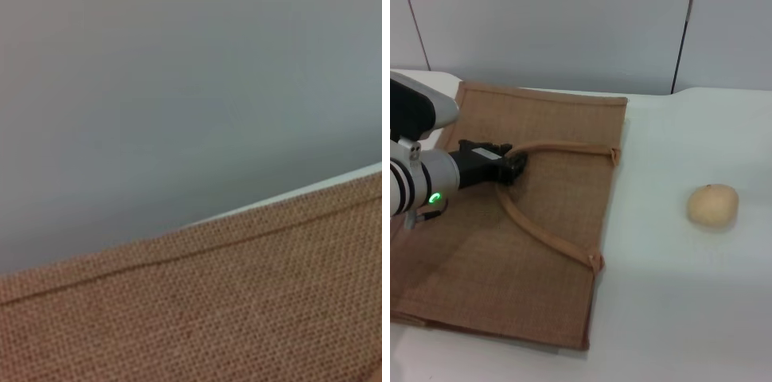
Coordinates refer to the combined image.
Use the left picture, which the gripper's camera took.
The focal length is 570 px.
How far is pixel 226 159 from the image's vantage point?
368 millimetres

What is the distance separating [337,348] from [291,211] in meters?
0.090

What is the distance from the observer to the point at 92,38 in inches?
11.43

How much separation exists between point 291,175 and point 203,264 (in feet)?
0.342

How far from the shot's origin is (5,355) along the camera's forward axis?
302 mm

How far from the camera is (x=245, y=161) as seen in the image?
37.5 centimetres

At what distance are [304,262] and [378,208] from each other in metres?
0.066

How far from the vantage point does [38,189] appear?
0.330 m

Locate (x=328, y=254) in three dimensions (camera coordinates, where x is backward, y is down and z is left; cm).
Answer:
(-34.0, 3.8, -8.2)

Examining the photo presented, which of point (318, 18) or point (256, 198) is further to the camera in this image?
point (256, 198)

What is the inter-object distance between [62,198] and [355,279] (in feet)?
0.579

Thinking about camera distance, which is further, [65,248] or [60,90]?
[65,248]

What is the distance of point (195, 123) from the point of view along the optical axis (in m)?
0.343

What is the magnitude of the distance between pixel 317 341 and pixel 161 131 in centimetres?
14.6

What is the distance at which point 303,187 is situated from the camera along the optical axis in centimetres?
40.9

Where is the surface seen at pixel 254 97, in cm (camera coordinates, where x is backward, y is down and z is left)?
(-34.5, -5.7, -3.9)

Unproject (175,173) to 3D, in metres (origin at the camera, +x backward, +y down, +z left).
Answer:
(-0.360, -0.011, 0.009)

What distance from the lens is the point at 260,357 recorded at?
0.988ft

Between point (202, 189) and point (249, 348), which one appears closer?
point (249, 348)

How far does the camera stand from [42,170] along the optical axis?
32.4 centimetres
